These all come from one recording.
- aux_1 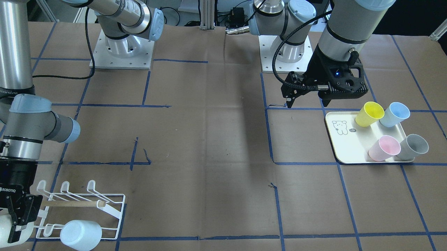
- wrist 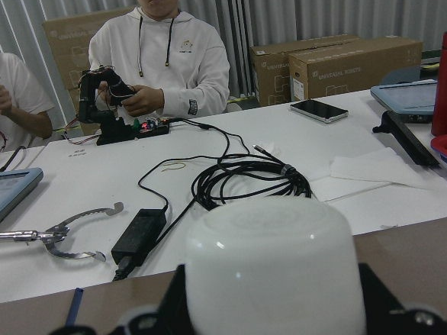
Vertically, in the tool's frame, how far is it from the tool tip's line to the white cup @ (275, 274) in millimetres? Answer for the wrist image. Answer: 28 millimetres up
